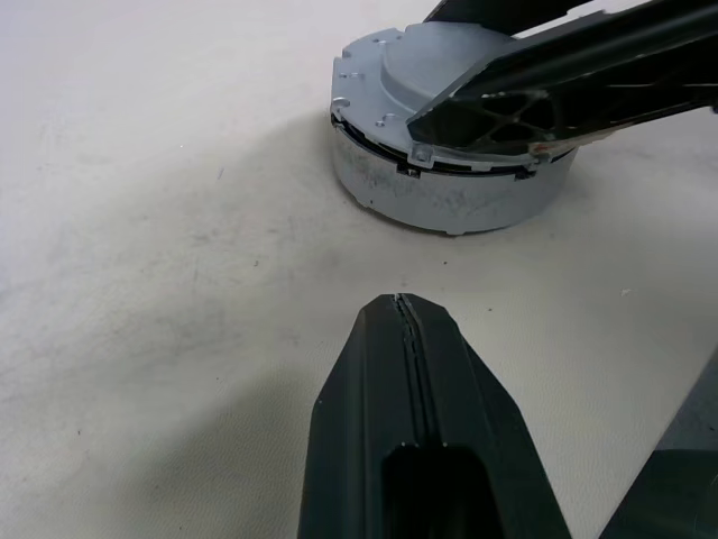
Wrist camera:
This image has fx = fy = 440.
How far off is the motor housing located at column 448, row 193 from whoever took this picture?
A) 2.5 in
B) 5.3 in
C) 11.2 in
B) 5.3 in
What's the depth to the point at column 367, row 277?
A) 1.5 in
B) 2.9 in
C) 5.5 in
C) 5.5 in
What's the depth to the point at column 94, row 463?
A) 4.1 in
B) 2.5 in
A) 4.1 in
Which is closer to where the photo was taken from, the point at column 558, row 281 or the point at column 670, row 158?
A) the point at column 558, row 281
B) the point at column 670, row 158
A) the point at column 558, row 281
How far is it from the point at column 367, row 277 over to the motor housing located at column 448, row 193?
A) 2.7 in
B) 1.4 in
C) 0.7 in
B) 1.4 in
